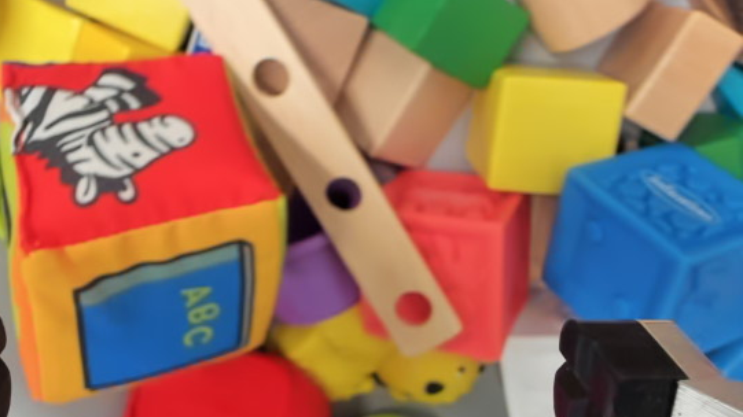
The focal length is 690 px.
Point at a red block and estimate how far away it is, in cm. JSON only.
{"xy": [470, 228], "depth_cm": 25.2}
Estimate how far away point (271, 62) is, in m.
0.26
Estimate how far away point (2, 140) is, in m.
0.21
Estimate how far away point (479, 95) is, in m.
0.29
